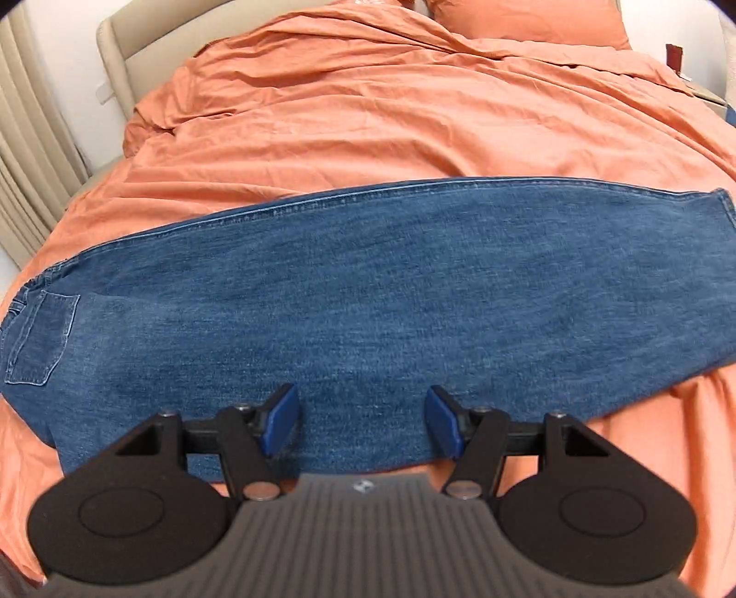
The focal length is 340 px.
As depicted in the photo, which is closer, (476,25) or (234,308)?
(234,308)

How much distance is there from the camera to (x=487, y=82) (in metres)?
0.456

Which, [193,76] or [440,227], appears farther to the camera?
[193,76]

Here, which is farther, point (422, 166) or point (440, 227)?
point (422, 166)

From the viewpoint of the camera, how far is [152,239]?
0.338m

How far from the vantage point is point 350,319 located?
0.221 metres

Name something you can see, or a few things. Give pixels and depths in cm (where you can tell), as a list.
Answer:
- orange pillow [528,19]
- hem [722,208]
- orange duvet [391,106]: 42.2 cm

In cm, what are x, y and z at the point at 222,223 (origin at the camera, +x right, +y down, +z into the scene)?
(-14.6, -8.7, 32.6)

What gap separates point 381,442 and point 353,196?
0.216 metres

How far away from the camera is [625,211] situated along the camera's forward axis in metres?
0.223

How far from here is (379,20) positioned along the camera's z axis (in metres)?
0.603

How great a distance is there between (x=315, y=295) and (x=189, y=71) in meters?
0.939

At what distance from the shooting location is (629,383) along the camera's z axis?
145 millimetres

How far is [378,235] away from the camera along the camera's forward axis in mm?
266

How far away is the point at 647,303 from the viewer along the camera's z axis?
16.9cm

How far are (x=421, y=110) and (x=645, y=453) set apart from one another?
1.403ft

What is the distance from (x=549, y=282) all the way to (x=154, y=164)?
679 mm

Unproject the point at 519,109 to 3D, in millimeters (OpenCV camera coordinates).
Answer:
(204, -264, 370)
